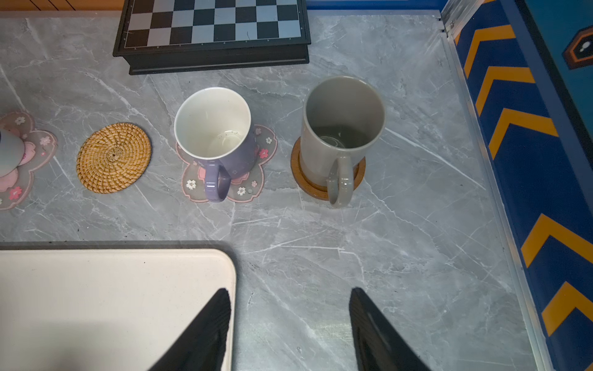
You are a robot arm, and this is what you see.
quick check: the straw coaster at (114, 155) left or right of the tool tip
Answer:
left
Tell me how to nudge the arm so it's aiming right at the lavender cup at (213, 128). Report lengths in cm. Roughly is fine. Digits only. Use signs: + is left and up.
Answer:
[+10, +2]
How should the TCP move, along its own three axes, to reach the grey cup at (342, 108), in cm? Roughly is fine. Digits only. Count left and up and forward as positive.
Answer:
[-7, +5, +19]
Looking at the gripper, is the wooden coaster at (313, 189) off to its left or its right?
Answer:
right
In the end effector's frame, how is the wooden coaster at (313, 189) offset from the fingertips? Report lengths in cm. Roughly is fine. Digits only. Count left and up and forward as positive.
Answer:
[-4, -6, +20]
